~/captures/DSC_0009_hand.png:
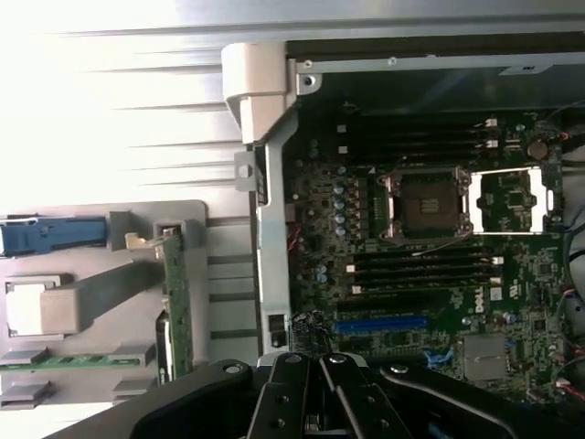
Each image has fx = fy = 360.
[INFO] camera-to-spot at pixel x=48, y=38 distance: 0.364 m
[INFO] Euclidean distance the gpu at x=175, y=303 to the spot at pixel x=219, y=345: 0.099 m
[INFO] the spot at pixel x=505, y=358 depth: 0.366 m
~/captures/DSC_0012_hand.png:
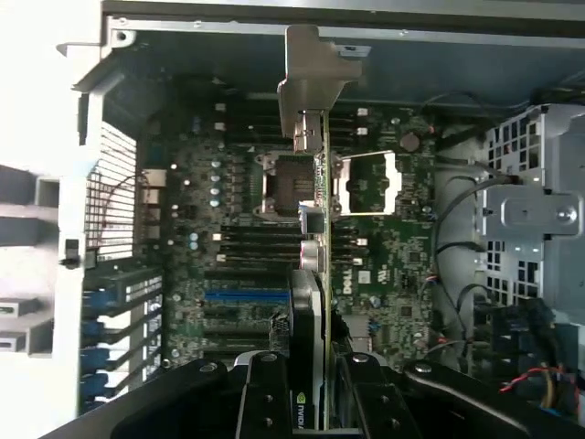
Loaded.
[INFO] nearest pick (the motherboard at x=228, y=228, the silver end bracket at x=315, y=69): the silver end bracket
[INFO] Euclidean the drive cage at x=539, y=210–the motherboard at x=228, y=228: 0.289 m
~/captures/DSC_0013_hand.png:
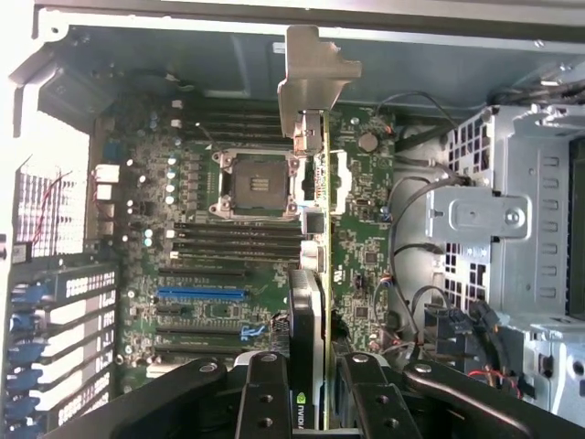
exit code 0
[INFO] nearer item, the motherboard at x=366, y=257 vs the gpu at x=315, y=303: the gpu
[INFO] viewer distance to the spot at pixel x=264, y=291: 0.380 m
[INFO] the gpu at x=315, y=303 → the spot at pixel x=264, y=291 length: 0.254 m
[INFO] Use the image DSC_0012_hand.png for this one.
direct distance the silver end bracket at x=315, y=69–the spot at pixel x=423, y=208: 0.301 m
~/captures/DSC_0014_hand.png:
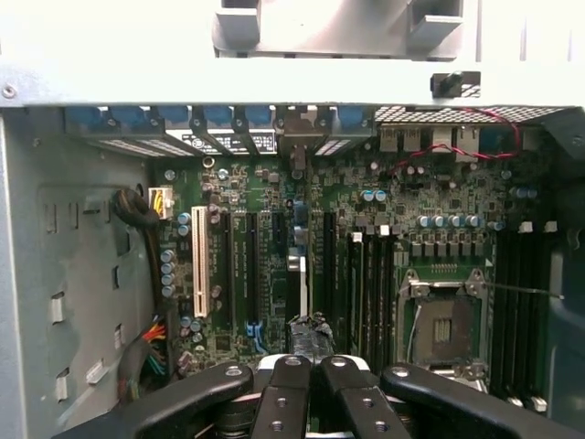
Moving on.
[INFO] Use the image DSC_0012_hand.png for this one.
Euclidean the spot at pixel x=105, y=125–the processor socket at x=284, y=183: 0.175 m
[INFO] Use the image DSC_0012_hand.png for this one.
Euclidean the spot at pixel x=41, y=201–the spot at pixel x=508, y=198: 0.438 m
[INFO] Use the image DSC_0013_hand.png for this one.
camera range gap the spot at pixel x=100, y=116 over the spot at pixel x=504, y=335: 0.054 m
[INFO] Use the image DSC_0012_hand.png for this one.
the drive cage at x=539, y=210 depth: 0.309 m
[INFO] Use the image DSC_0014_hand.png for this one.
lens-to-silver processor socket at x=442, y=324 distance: 0.298 m
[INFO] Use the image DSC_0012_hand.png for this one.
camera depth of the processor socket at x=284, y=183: 0.382 m
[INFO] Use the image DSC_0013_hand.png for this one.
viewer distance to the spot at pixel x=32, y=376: 0.258 m
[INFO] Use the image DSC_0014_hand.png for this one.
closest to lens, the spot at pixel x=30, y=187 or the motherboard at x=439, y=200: the spot at pixel x=30, y=187
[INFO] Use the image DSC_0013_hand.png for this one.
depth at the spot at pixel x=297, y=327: 0.127 m
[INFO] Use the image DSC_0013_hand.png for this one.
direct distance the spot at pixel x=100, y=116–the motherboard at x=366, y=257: 0.306 m
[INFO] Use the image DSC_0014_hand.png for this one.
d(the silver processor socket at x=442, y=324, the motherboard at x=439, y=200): 0.103 m
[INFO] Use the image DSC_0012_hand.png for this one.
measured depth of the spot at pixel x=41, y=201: 0.353 m
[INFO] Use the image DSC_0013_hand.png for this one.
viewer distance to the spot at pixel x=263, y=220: 0.380 m
